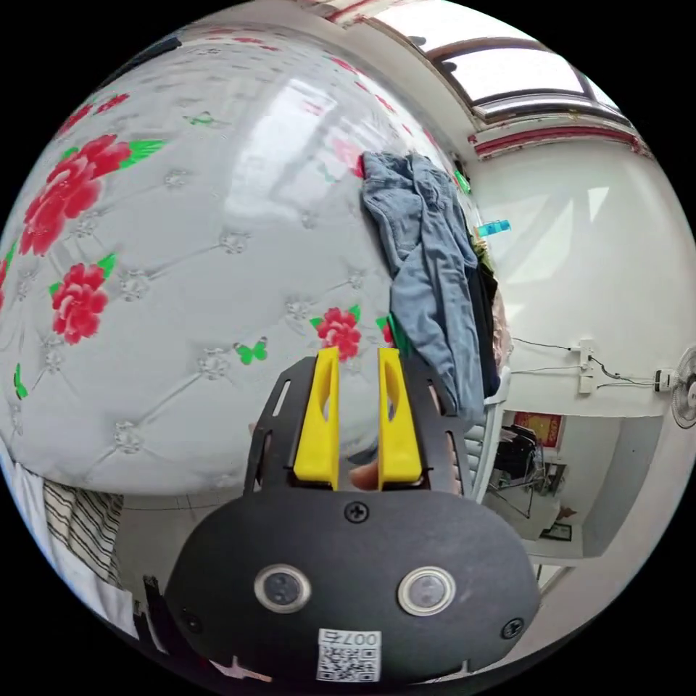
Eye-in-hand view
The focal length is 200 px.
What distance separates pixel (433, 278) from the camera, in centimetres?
About 37.1 cm.
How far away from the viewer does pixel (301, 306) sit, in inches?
Estimated at 10.2 in.
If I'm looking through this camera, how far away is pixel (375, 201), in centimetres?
The camera is 33.2 cm from pixel (375, 201).
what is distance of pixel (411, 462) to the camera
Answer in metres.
0.061 m, roughly.
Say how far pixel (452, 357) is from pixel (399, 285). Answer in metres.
I get 0.166 m.
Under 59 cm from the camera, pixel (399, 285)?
yes
